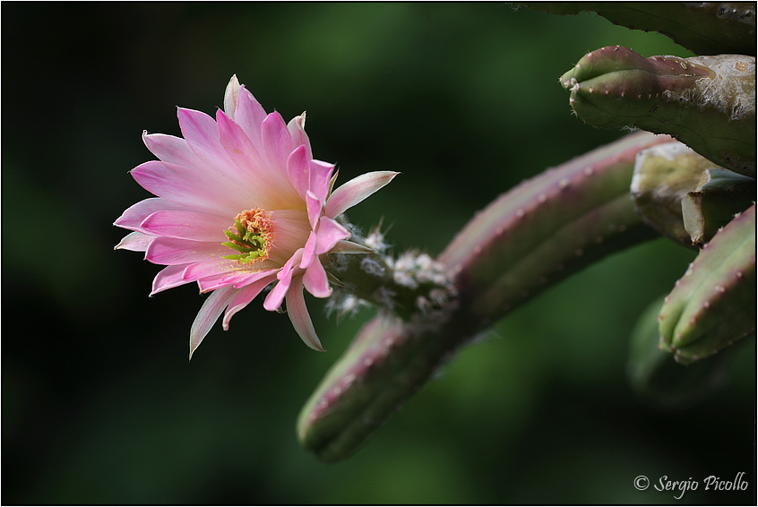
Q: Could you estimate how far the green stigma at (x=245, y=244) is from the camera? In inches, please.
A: ~10.5 in
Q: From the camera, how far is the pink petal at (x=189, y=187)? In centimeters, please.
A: ~26.9 cm
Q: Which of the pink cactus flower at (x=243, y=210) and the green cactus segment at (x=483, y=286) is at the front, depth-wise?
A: the pink cactus flower
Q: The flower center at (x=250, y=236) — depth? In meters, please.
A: ~0.266 m
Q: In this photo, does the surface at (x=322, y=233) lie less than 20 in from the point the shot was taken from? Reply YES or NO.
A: YES
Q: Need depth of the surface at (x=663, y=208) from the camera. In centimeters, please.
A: ~28.8 cm
